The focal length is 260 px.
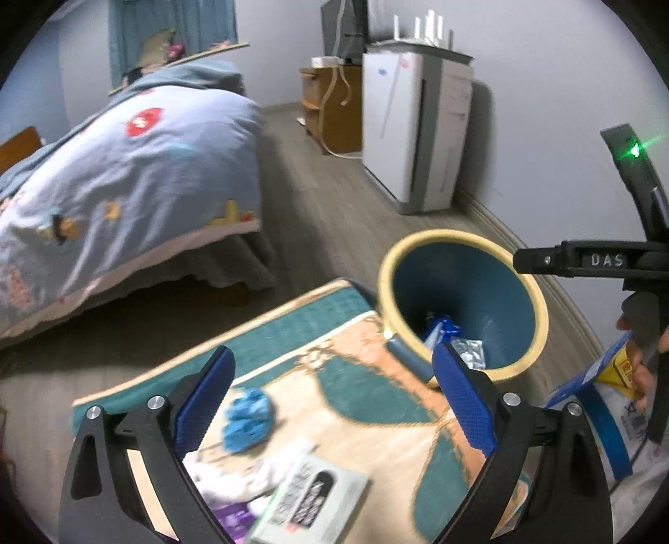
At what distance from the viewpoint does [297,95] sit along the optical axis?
232.7cm

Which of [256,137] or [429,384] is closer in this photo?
[429,384]

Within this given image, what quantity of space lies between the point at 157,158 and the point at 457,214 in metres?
0.966

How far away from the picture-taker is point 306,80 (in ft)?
3.835

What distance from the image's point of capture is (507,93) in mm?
500

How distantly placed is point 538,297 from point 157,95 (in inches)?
30.81

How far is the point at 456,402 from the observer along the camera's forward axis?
8.4cm

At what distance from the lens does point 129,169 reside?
29.5cm

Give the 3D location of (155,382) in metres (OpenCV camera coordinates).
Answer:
(-0.232, 0.136, 0.253)

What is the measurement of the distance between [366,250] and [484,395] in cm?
70.6

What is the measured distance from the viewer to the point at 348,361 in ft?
0.946

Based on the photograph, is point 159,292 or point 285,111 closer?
point 159,292

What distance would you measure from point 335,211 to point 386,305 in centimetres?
66.7

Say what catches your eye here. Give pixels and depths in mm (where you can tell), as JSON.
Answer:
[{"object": "printed paper packet", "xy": [310, 498]}, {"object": "bin", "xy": [537, 306], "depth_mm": 292}, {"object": "rug", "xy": [356, 398], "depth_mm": 259}, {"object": "crumpled blue wad", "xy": [247, 419], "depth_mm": 224}]

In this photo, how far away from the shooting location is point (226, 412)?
246mm

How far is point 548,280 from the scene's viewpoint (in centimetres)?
58.1

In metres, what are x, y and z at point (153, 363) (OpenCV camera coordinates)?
(-0.463, 0.221, 0.510)

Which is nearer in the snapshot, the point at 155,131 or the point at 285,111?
the point at 155,131
